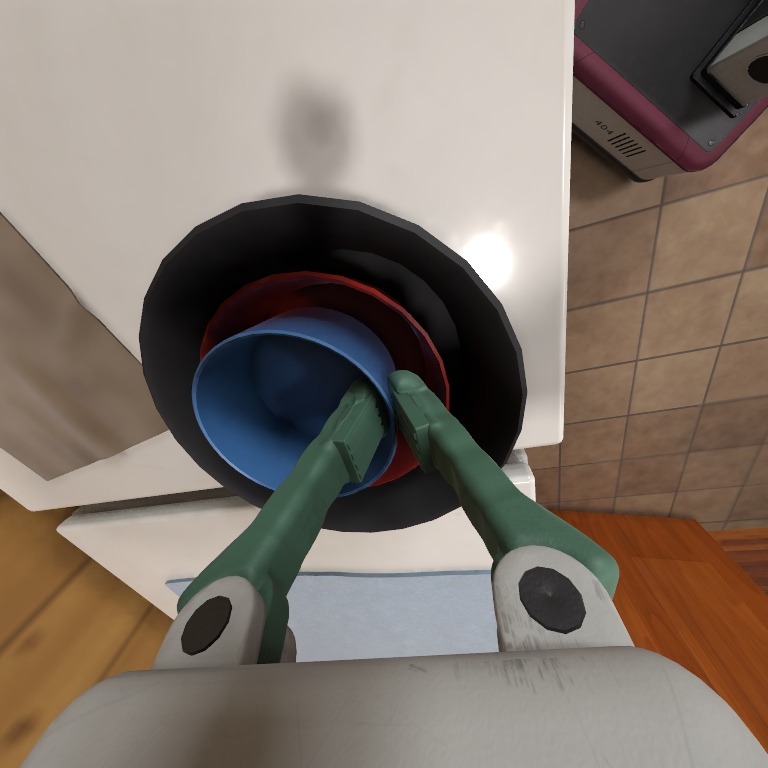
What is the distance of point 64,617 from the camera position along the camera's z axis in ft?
1.178

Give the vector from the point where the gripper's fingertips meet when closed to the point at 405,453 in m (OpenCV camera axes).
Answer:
(0.011, 0.036, 0.037)

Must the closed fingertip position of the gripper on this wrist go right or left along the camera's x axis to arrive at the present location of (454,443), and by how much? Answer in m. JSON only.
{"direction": "right", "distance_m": 0.020}

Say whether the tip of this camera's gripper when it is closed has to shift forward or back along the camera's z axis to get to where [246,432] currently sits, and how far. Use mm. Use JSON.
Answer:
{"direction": "forward", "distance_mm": 24}

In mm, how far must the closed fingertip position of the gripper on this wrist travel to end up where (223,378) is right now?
85

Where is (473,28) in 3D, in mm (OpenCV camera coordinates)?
(35, -138, 108)

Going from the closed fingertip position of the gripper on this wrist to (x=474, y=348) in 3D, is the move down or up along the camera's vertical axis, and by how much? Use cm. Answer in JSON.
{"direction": "up", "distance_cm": 2.6}

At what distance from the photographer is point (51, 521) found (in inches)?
14.33

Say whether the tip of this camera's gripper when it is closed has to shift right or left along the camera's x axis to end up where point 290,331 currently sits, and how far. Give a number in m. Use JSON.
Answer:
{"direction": "left", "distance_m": 0.037}

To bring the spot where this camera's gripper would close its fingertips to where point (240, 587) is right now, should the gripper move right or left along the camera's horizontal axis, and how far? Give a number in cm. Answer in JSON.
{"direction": "left", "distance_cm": 3.3}

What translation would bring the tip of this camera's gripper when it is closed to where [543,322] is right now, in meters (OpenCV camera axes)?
(0.090, -0.043, 0.025)

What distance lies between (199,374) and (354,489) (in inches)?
3.57

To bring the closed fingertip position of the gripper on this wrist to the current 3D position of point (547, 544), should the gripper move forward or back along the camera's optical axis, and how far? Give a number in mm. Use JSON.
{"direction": "back", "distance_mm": 80}

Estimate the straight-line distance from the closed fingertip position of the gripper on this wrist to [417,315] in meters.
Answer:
0.055

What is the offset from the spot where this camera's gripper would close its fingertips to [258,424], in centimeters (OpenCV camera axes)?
(-7.8, 1.7, 3.3)

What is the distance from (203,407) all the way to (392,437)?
3.59 inches

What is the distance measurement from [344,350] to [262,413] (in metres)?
0.095

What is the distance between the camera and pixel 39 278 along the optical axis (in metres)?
0.177

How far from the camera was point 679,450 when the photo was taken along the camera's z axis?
1.191 meters

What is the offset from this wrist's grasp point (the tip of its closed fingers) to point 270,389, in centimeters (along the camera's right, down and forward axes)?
(-7.2, -0.4, 3.7)
